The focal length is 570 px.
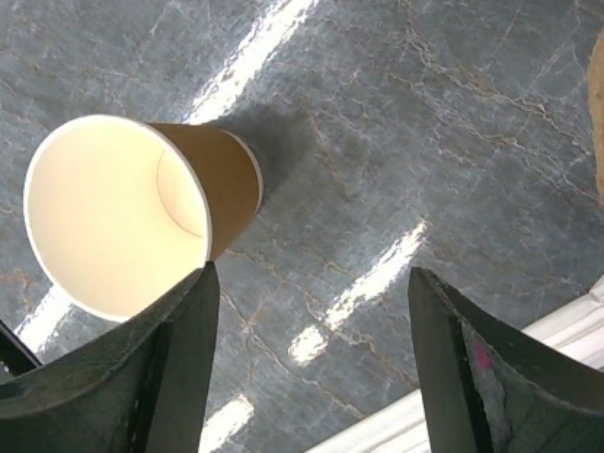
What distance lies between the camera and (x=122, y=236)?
28.1 cm

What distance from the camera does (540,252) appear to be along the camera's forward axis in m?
0.28

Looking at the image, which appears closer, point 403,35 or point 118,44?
point 403,35

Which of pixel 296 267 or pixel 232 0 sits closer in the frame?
pixel 232 0

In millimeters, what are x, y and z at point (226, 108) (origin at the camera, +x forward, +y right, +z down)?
(306, -41, -64)

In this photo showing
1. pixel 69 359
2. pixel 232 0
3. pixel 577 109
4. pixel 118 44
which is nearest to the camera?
pixel 69 359

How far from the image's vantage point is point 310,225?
309 mm

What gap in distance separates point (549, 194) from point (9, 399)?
251 millimetres

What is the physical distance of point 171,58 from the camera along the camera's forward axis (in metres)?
0.31

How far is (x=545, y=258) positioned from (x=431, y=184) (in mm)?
66

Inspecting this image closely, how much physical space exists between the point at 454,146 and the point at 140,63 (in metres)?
0.18

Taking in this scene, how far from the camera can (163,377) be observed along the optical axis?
3.87 inches

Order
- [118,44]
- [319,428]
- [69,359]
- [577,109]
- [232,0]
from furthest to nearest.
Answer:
[319,428] → [118,44] → [232,0] → [577,109] → [69,359]

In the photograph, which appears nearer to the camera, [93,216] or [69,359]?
[69,359]

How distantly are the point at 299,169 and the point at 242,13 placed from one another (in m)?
0.09

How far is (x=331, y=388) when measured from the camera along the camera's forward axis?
33.0 cm

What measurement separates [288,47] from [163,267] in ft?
0.41

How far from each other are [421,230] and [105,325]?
0.21m

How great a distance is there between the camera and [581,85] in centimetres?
25.1

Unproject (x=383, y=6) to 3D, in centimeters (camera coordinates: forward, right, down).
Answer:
(26.9, 3.9, -10.6)

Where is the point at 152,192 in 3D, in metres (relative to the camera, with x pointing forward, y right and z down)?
(0.319, -0.083, -0.019)

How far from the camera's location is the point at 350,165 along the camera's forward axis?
0.963 ft

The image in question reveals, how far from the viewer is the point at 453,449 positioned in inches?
4.14
